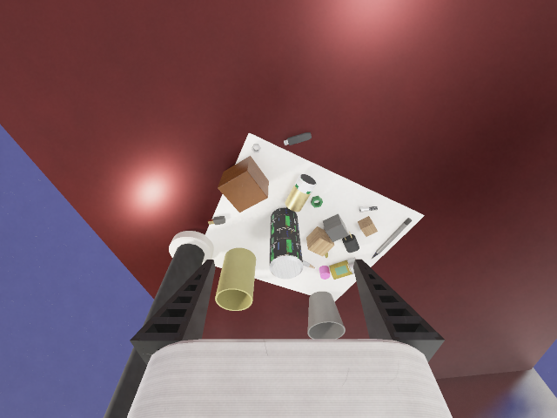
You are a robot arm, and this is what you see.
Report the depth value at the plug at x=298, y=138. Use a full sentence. The plug at x=298, y=138 is at a depth of 0.396 m.
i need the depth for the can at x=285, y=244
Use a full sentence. By my estimate, the can at x=285, y=244 is 0.392 m from the camera.
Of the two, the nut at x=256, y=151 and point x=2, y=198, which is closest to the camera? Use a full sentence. Between the nut at x=256, y=151 and point x=2, y=198, the lens is nearest to the nut at x=256, y=151.
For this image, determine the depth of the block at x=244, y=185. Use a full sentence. In camera coordinates, the block at x=244, y=185 has a depth of 0.385 m.
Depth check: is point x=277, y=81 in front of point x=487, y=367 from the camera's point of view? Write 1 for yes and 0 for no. 1
